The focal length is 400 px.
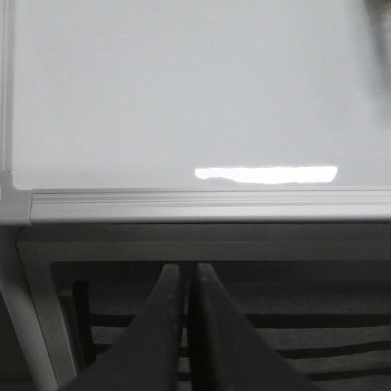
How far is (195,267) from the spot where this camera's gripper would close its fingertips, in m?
0.17

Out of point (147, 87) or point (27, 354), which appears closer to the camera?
point (147, 87)

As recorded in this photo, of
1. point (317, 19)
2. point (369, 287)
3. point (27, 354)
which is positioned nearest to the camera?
point (317, 19)

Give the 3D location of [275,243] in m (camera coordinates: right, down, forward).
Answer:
(0.052, 0.031, 0.264)

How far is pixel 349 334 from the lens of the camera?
370 mm

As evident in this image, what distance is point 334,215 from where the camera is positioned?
23.8 cm

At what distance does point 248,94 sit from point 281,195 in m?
0.06

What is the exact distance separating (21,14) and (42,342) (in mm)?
270

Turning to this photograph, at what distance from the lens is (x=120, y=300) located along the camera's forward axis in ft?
1.12

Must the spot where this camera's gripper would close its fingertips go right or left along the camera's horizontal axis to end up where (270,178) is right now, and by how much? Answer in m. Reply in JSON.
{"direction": "right", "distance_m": 0.048}

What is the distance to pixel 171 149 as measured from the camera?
0.784 ft

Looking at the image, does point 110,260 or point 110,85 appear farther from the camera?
point 110,260

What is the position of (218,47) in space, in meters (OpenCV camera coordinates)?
(0.013, -0.087, 0.234)

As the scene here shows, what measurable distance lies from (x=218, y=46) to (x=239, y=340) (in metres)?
0.20

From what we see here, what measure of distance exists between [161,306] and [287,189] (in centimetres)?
16.8

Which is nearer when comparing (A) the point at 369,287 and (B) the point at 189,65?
(B) the point at 189,65

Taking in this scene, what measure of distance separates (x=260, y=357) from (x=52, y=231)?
0.21m

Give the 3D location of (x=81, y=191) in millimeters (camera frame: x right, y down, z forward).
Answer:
(-69, -3, 239)

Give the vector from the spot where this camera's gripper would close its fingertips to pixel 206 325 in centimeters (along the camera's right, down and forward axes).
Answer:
(0.5, -0.2, -3.5)

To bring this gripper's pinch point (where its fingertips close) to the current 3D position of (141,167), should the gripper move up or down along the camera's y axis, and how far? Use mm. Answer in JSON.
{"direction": "up", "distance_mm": 45}

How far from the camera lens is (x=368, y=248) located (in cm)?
27.3

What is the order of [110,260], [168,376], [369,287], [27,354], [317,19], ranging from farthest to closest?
[27,354] > [369,287] > [110,260] > [317,19] > [168,376]

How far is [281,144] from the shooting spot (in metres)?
0.24

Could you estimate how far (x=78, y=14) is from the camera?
0.757ft

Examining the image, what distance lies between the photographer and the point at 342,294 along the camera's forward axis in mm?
339

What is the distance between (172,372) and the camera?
0.07 meters
